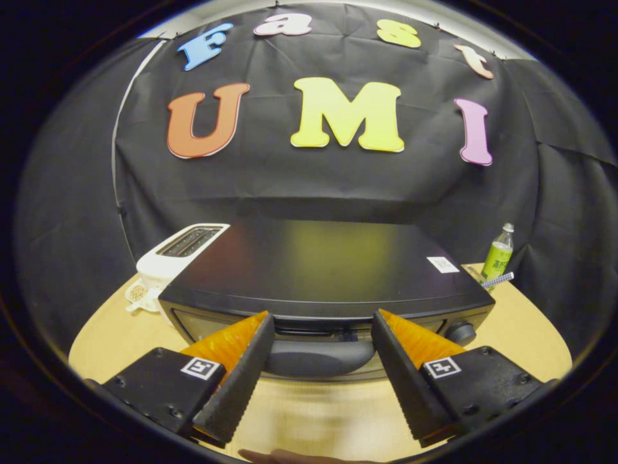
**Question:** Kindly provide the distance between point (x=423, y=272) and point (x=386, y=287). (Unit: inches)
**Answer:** 2.2

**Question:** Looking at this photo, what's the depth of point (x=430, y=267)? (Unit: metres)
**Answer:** 0.208

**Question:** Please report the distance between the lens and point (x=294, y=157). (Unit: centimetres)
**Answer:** 57.6

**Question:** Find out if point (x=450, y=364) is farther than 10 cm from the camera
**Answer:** no

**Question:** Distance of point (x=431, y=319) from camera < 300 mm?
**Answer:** yes

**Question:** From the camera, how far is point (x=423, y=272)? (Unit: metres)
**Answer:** 0.199

